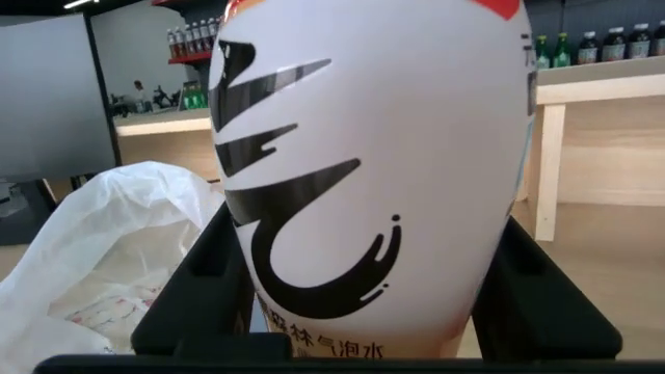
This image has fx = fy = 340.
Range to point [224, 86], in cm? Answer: 6.5
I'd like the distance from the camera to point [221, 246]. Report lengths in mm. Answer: 92
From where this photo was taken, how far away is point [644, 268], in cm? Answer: 32.7
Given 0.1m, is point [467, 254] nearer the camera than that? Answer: yes
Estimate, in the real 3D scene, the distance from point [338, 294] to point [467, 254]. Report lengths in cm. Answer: 2.8
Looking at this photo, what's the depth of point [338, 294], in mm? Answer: 72
